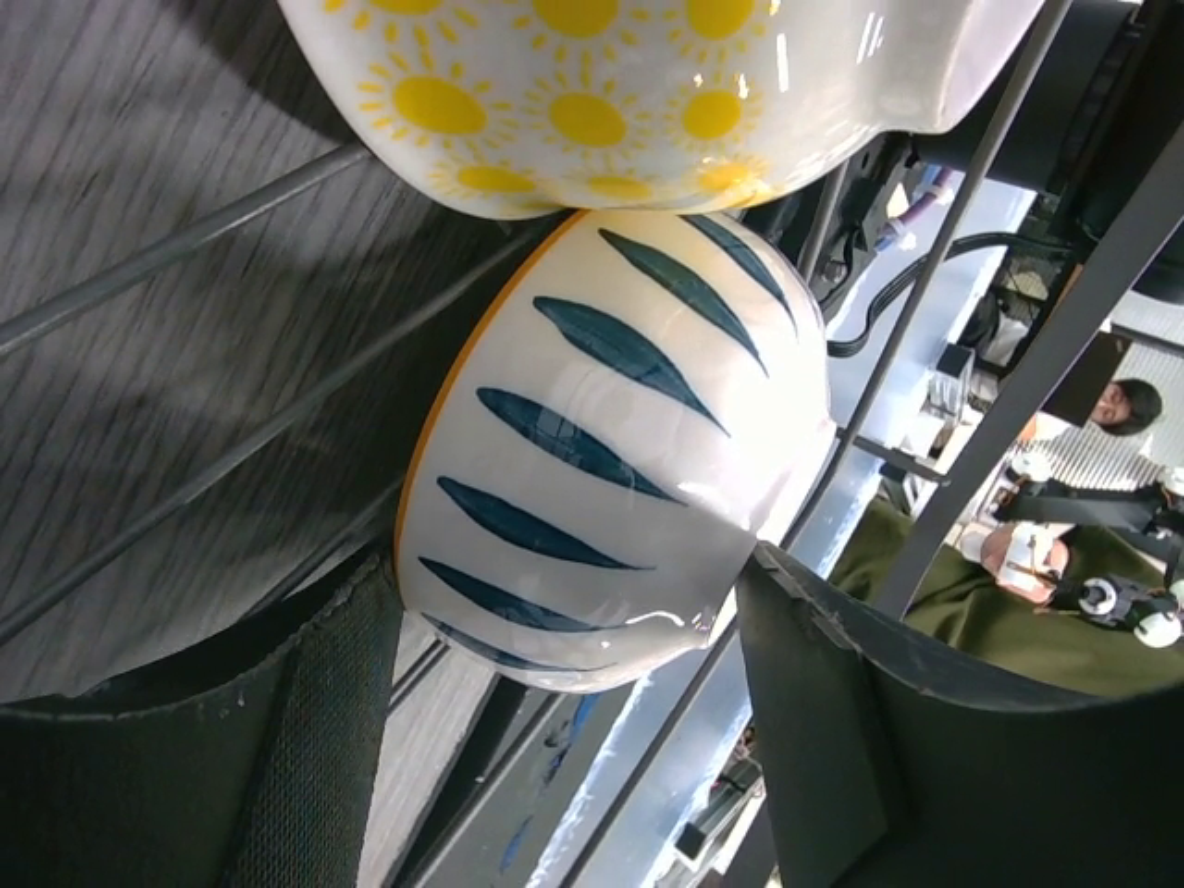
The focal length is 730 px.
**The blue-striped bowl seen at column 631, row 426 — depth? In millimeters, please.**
about 112 mm

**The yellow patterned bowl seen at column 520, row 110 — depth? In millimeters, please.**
about 78 mm

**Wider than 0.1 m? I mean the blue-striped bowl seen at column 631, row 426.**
no

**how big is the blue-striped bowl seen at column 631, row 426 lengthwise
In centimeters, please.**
about 9.1 cm

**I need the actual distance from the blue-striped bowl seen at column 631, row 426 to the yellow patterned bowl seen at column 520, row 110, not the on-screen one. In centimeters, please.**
about 5.0 cm

